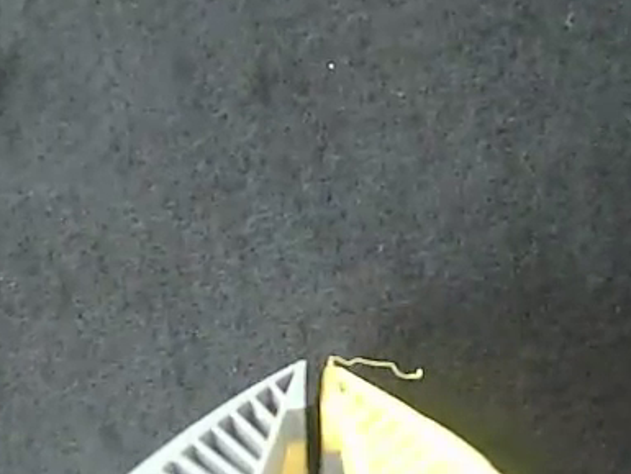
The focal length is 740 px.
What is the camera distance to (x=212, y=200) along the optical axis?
177 mm

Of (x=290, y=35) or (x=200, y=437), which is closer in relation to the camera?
(x=200, y=437)

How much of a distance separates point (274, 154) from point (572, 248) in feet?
0.23

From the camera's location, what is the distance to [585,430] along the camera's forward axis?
13.6 centimetres

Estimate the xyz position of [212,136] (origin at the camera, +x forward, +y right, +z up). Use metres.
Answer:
(0.180, -0.024, 0.024)

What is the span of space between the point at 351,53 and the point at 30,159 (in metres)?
0.10

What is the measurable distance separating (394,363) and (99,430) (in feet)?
0.26

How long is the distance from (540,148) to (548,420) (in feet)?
0.17

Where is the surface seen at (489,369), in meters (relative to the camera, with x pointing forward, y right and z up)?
(0.145, 0.035, -0.026)

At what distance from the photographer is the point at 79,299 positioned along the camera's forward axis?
0.19 m

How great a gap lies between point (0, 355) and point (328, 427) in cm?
11.9

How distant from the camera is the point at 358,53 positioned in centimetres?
16.3

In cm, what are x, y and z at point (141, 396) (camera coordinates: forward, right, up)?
(18.0, -4.2, -3.8)

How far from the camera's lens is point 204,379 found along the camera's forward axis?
0.17 metres

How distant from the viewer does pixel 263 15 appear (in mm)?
177

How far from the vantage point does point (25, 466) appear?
19.3 cm

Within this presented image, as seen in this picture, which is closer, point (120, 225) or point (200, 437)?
point (200, 437)

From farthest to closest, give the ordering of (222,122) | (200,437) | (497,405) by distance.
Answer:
(222,122) → (497,405) → (200,437)

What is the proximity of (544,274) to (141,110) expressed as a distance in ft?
0.35

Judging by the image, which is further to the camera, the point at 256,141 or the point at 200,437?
the point at 256,141

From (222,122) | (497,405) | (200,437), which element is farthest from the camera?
(222,122)

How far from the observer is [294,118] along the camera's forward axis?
169mm

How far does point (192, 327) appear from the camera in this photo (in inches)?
6.88
